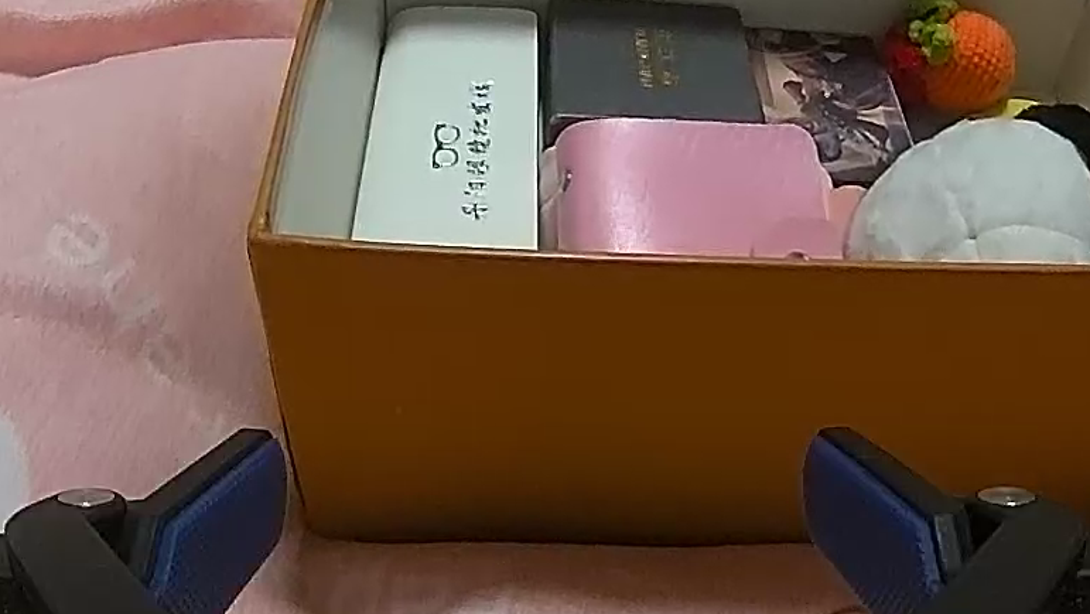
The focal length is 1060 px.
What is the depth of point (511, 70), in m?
0.365
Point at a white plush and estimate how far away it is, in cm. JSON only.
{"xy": [979, 205], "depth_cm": 27.4}
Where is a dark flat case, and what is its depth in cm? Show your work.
Location: (646, 64)
Opposite edges: (544, 67), (749, 53)
Span in the image = sqrt((749 - 544)^2 + (67 - 53)^2) = 205 px
True span: about 7.5 cm
Distance from the camera = focal length * true span / span in the image = 1060 * 7.5 / 205 = 38.8 cm
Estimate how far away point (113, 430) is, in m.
0.195
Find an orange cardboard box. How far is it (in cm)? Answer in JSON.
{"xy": [823, 368], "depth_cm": 21.1}
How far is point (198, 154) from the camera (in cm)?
26.7
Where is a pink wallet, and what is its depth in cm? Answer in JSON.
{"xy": [682, 191], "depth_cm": 28.3}
